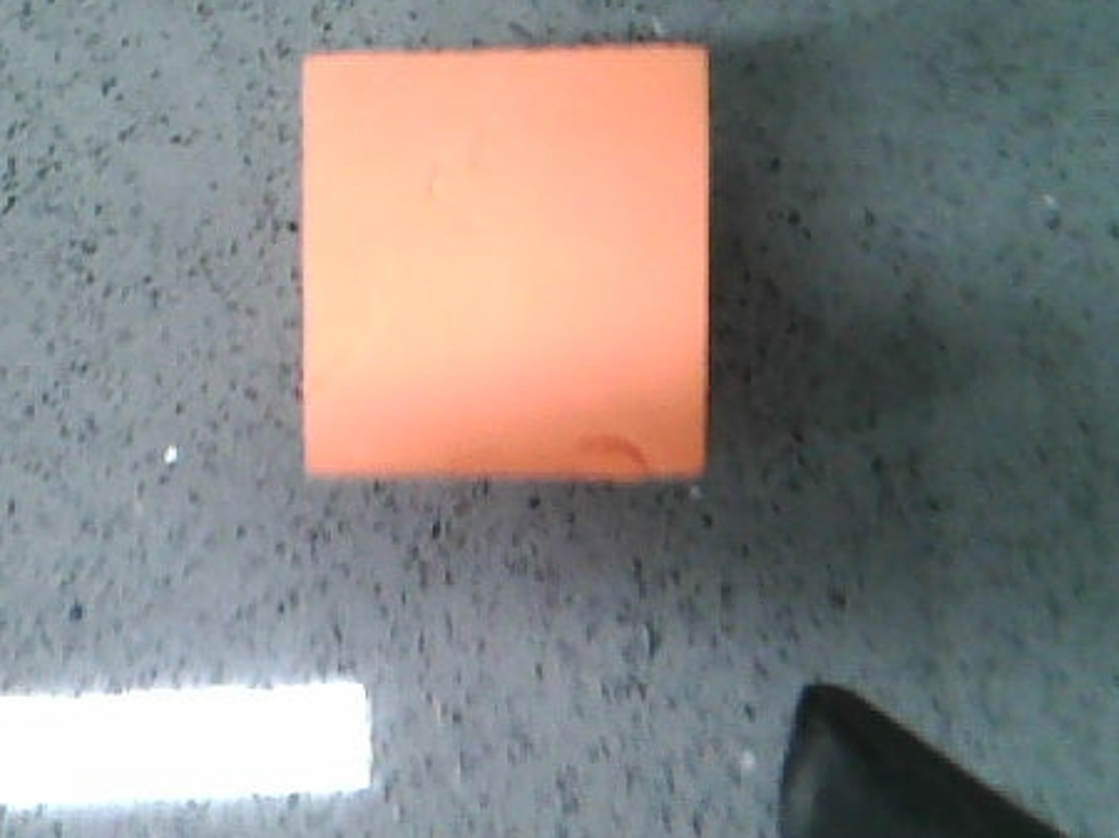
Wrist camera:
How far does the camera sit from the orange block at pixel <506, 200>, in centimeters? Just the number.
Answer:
18.1
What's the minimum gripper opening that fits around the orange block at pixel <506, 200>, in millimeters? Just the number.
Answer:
59
